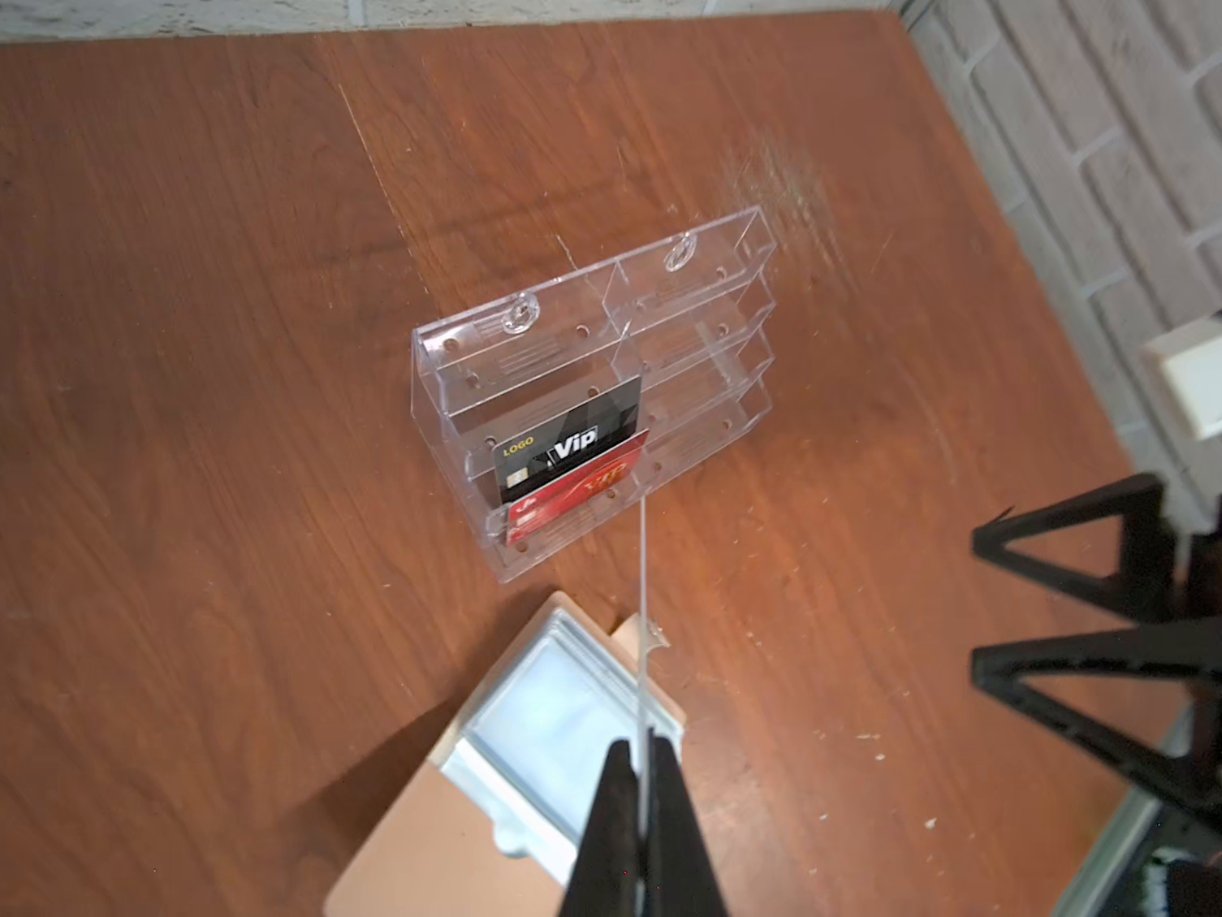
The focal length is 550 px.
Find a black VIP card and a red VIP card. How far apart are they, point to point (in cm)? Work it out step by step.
Black VIP card: at (572, 438), depth ≈ 27.5 cm
Red VIP card: at (561, 495), depth ≈ 29.3 cm
Offset across the image ≈ 3.0 cm
Depth offset = 29.3 − 27.5 = 1.8 cm
Total distance = √(offset across the image² + depth offset²) = √(3.0² + 1.8²) = 3.5 cm
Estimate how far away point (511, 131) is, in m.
0.374
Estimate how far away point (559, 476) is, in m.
0.271
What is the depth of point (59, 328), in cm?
26.1
